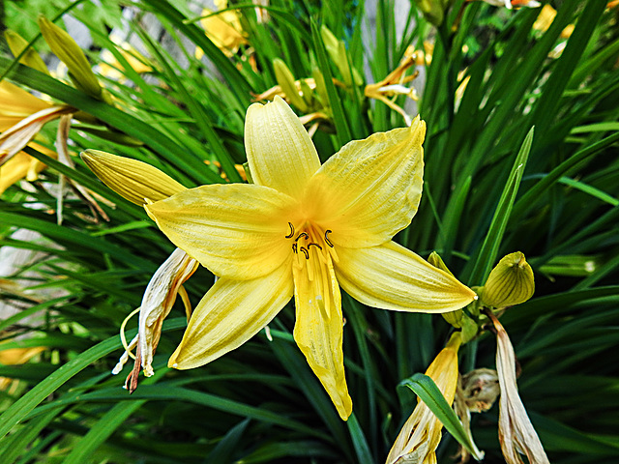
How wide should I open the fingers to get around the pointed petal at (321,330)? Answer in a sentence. That'd be about 1.6cm.
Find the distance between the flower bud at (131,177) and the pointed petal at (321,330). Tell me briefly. Just about 8.2cm.
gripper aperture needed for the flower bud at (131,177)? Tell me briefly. Probably around 1.3cm.
